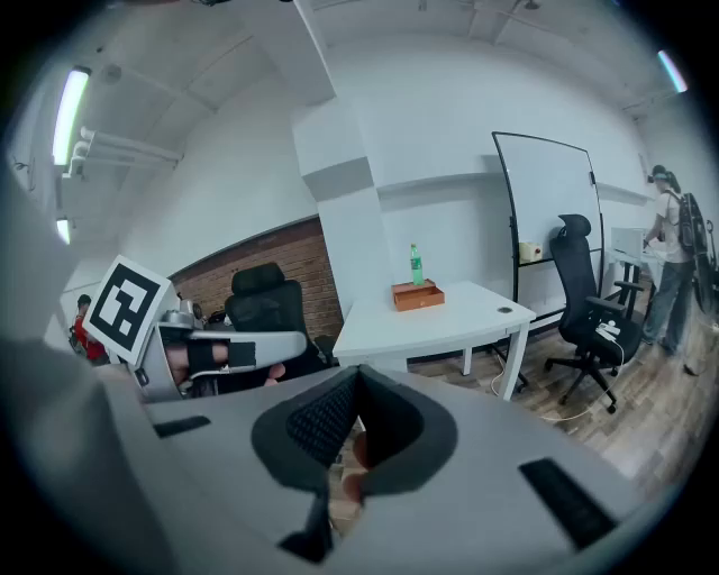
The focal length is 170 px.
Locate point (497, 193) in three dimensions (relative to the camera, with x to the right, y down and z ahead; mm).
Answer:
(1080, -716, 1009)

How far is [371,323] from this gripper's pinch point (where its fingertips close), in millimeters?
659

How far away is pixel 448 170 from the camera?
2.996 ft

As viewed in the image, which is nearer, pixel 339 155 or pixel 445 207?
pixel 339 155

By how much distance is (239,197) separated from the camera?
3.823 feet

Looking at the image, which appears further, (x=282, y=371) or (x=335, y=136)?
(x=335, y=136)

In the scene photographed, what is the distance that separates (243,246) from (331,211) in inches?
38.66

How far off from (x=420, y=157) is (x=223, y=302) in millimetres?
2265

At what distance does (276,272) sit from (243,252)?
71.8 cm

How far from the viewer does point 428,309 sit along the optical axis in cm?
76.3

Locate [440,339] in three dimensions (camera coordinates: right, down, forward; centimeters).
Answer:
(27.8, 18.5, 52.7)

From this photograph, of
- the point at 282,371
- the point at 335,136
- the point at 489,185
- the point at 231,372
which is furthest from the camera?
the point at 489,185

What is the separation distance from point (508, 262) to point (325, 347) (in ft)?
4.974

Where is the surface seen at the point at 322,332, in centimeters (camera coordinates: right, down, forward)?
(-32.4, 43.3, 148.4)

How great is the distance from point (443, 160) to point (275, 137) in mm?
1283

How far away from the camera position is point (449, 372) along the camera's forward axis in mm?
1189

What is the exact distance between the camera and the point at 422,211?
1142 millimetres

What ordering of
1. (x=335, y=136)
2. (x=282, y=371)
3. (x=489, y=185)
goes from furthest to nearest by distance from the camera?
(x=489, y=185) > (x=335, y=136) > (x=282, y=371)

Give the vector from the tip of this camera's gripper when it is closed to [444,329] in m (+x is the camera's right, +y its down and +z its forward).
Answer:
(0.320, 0.110, 0.465)

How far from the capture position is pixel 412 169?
3.107 ft

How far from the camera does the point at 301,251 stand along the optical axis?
4.401ft

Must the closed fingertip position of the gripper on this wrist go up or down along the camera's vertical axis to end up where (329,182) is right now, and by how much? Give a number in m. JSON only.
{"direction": "up", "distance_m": 0.684}

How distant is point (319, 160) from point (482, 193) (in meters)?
1.189

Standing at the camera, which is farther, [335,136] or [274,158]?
[274,158]

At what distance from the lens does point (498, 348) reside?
1139mm

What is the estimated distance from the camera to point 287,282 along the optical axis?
109.0 cm

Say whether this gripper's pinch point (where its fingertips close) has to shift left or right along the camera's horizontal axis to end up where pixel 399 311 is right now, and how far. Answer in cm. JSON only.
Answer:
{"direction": "right", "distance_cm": 20.6}
